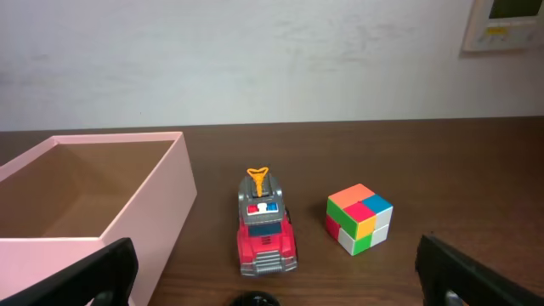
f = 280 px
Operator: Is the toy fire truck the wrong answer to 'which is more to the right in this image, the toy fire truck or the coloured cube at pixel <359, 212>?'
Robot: yes
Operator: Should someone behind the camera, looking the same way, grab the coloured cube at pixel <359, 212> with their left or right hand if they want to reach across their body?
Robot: left
